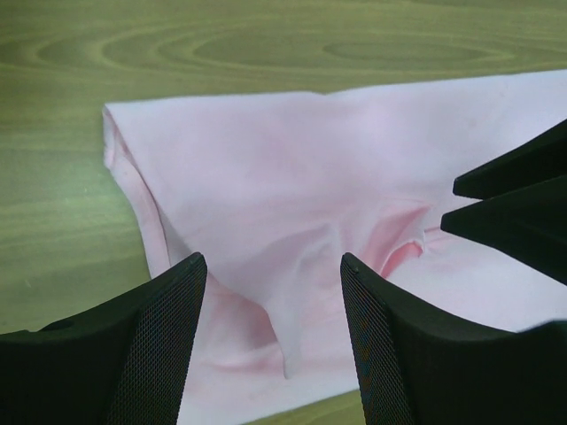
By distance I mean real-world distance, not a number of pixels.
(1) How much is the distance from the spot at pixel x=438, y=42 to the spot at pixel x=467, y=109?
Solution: 61 mm.
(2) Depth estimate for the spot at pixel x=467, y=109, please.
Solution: 293 mm.
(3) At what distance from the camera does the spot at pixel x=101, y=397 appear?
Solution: 66 mm.
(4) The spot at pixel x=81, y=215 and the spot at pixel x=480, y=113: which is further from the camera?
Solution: The spot at pixel x=480, y=113.
